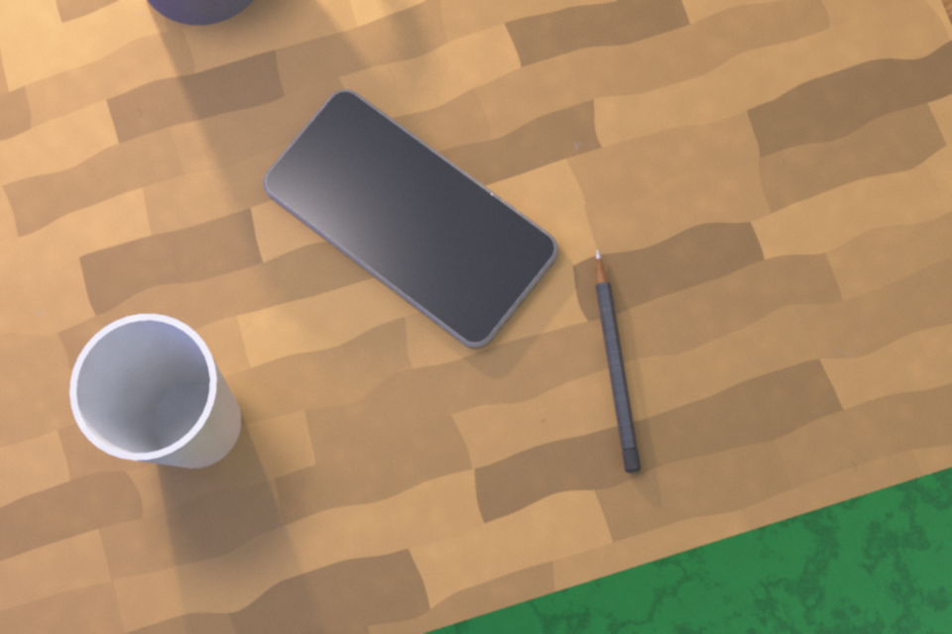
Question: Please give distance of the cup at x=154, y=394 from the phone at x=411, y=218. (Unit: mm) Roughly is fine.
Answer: 161 mm

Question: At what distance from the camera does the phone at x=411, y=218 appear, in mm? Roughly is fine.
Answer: 811 mm

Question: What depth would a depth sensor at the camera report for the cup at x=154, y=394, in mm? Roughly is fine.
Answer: 791 mm

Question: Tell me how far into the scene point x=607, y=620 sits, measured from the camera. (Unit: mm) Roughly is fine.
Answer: 1437 mm

